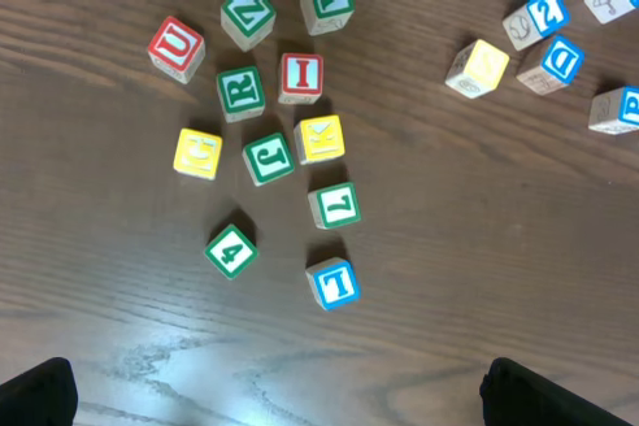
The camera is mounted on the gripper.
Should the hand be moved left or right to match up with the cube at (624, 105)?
The cube at (624, 105)? right.
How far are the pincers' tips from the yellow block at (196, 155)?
roughly 23.4cm
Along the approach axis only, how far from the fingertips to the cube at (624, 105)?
Estimated 28.5cm.
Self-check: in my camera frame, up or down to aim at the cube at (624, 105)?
Up in the wrist-cam view.
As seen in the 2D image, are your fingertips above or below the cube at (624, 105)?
In the 2D image, the fingertips are below the cube at (624, 105).
